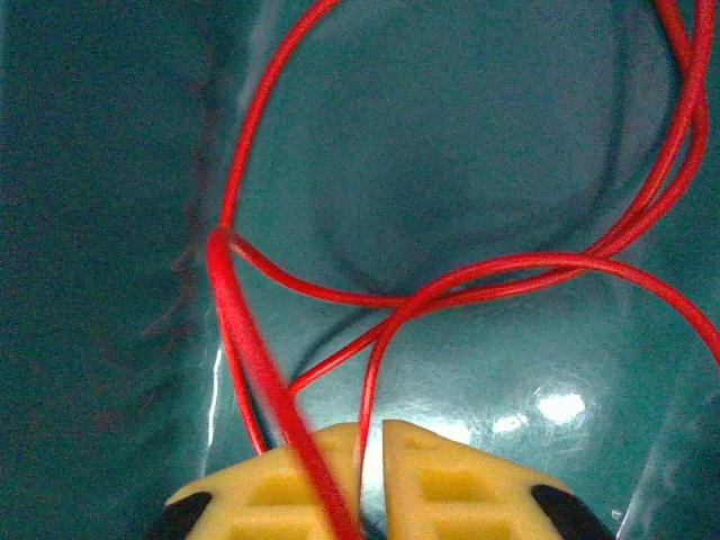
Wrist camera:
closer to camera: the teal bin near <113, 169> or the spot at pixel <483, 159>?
The teal bin near <113, 169>
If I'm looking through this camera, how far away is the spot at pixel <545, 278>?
~11.4 centimetres
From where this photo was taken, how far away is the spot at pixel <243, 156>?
~11.7 centimetres
